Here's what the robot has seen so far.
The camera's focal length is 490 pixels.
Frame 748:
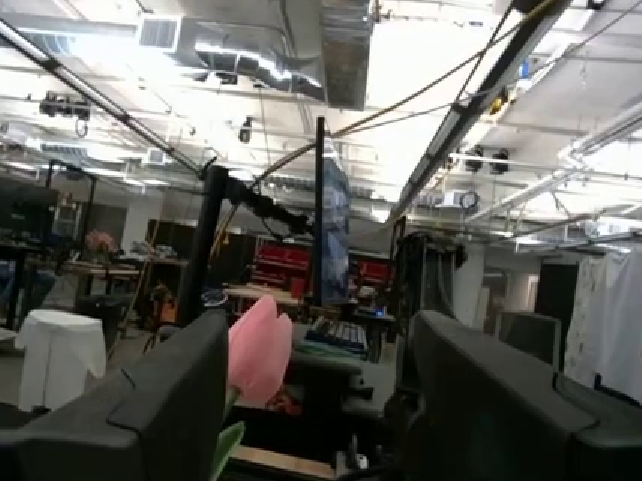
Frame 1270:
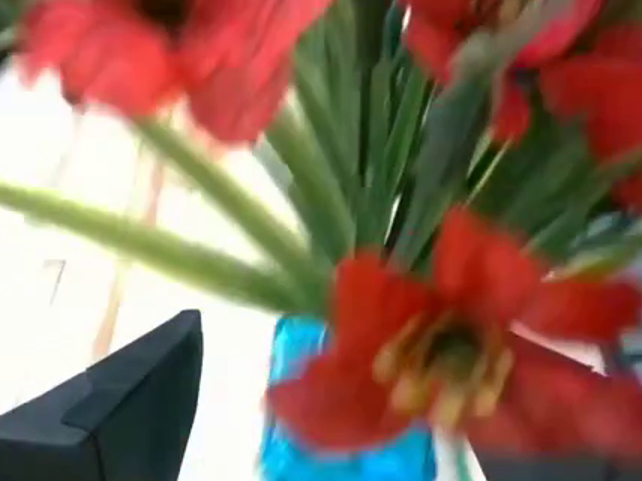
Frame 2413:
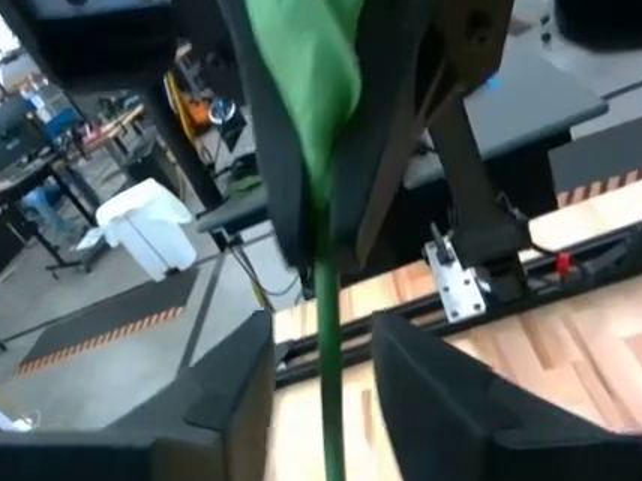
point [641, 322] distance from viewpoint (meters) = 0.6
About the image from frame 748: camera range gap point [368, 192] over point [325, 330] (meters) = 3.9
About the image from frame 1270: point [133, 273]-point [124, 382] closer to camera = point [124, 382]
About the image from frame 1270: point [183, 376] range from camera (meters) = 0.1
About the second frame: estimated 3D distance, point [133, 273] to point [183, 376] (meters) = 0.3
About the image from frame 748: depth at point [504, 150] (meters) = 5.1
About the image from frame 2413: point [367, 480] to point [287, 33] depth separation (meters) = 0.5
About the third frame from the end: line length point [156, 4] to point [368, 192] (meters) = 2.7
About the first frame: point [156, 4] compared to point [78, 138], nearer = point [156, 4]
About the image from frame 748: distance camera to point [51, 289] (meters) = 4.4
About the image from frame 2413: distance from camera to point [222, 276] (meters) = 2.9
